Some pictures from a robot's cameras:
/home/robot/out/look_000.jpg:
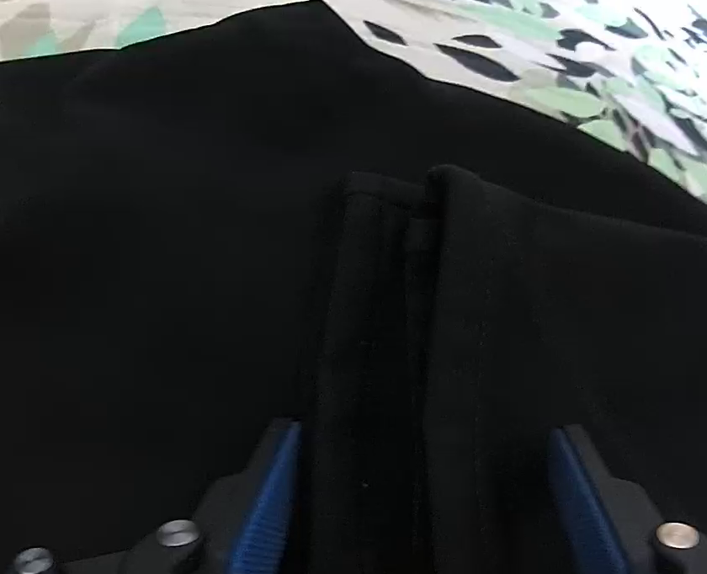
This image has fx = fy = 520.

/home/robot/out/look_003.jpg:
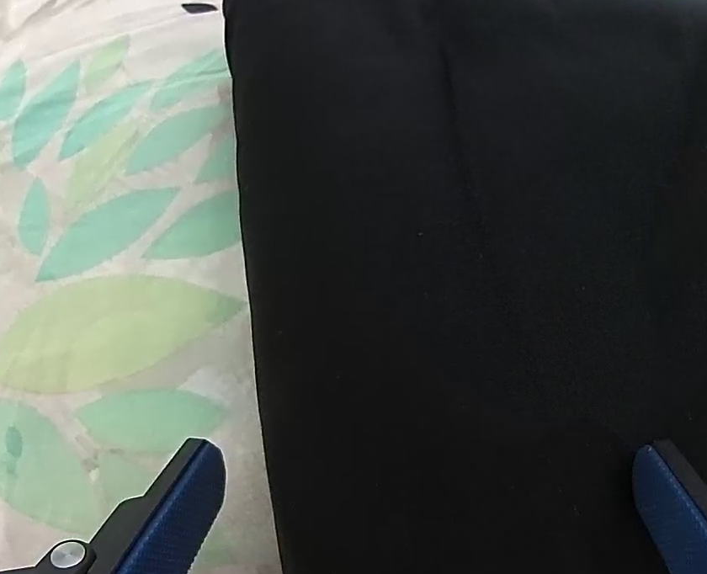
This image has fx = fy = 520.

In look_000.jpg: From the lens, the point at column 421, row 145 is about 173 millimeters away.
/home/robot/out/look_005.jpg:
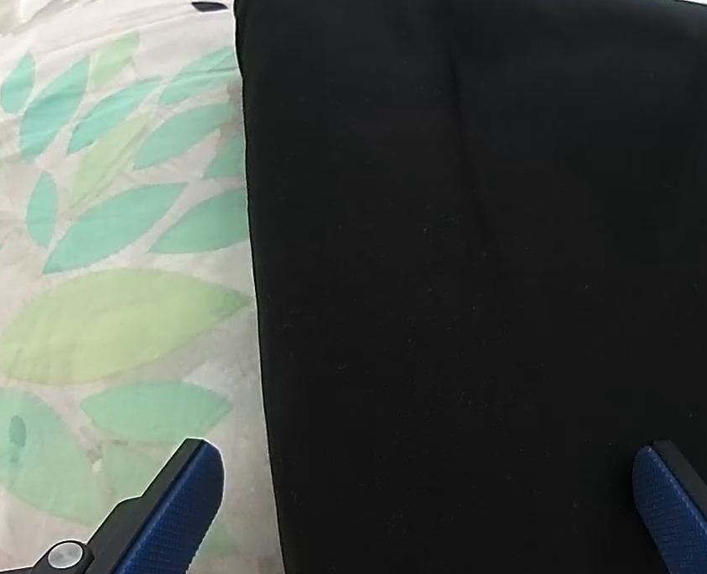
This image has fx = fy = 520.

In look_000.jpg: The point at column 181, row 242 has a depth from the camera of 142 millimeters.
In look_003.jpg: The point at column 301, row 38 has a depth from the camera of 140 millimeters.
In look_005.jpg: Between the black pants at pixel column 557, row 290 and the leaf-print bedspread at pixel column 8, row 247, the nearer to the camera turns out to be the black pants.
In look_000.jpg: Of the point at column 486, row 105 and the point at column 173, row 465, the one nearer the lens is the point at column 173, row 465.
